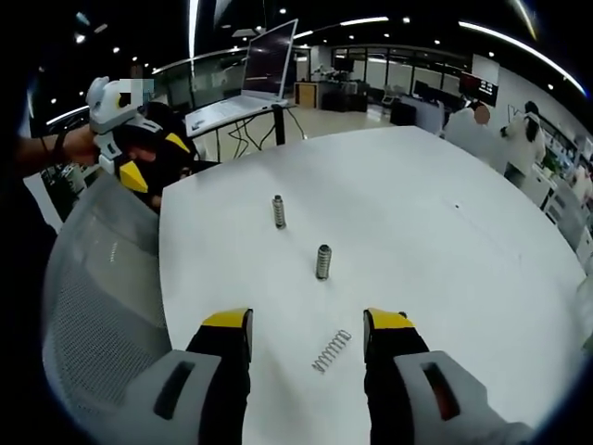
Question: Can you tell how far the loose spring at (331,351) is from the camera? Round it. Spell it out.
Answer: eighteen centimetres

